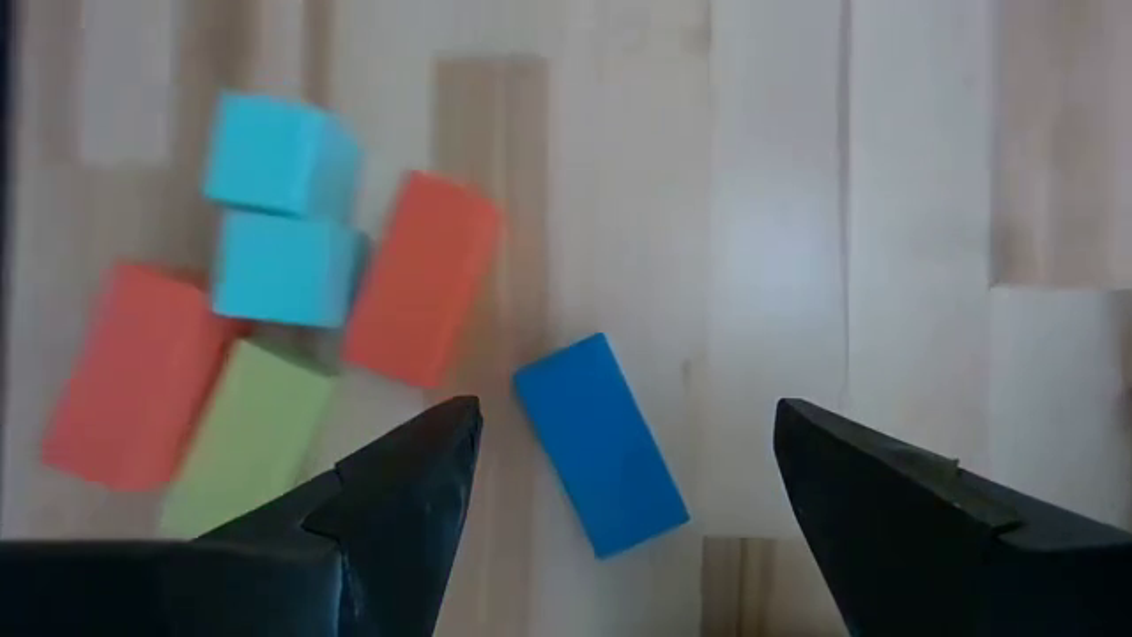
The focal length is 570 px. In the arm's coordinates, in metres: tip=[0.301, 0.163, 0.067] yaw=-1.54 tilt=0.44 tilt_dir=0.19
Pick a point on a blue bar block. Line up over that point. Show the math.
Blue bar block: at (572, 388)
Going straight down, the gripper lands at: (624, 400)
Error right in the picture ≈ -0.015 m
Error up in the picture ≈ 0.003 m
Picture right, in the arm's axes = (cos(yaw), sin(yaw)) = (cos(-1.54), sin(-1.54)) = (0.031, -1.000)
Picture up, in the arm's axes = (-sin(yaw), cos(yaw)) = (1.000, 0.031)
Move = error right × picture right + error up × picture up = -0.015 × (0.031, -1.000) + 0.003 × (1.000, 0.031) = (0.003, 0.015) m
New position = tip + move = (0.301, 0.163) + (0.003, 0.015) = (0.304, 0.178) m
Distance to move = √(0.003² + 0.015²) = 0.015 m
Lined up before the move (within 0.02 m)? 0.015 < 0.02, so yes
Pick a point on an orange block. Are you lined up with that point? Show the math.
Orange block: at (160, 338)
Going straight down, the gripper lands at: (624, 400)
Error right in the picture ≈ -0.127 m
Error up in the picture ≈ 0.016 m
Picture right, in the arm's axes = (cos(yaw), sin(yaw)) = (cos(-1.54), sin(-1.54)) = (0.031, -1.000)
Picture up, in the arm's axes = (-sin(yaw), cos(yaw)) = (1.000, 0.031)
Move = error right × picture right + error up × picture up = -0.127 × (0.031, -1.000) + 0.016 × (1.000, 0.031) = (0.012, 0.127) m
New position = tip + move = (0.301, 0.163) + (0.012, 0.127) = (0.313, 0.290) m
Distance to move = √(0.012² + 0.127²) = 0.128 m
Lined up (within 0.02 m)? 0.128 ≥ 0.02, so no
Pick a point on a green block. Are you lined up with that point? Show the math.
Green block: at (269, 404)
Going straight down, the gripper lands at: (624, 400)
Error right in the picture ≈ -0.104 m
Error up in the picture ≈ -0.003 m
Picture right, in the arm's axes = (cos(yaw), sin(yaw)) = (cos(-1.54), sin(-1.54)) = (0.031, -1.000)
Picture up, in the arm's axes = (-sin(yaw), cos(yaw)) = (1.000, 0.031)
Move = error right × picture right + error up × picture up = -0.104 × (0.031, -1.000) + (-0.003) × (1.000, 0.031) = (-0.006, 0.104) m
New position = tip + move = (0.301, 0.163) + (-0.006, 0.104) = (0.295, 0.267) m
Distance to move = √((-0.006)² + 0.104²) = 0.104 m
Lined up (within 0.02 m)? 0.104 ≥ 0.02, so no
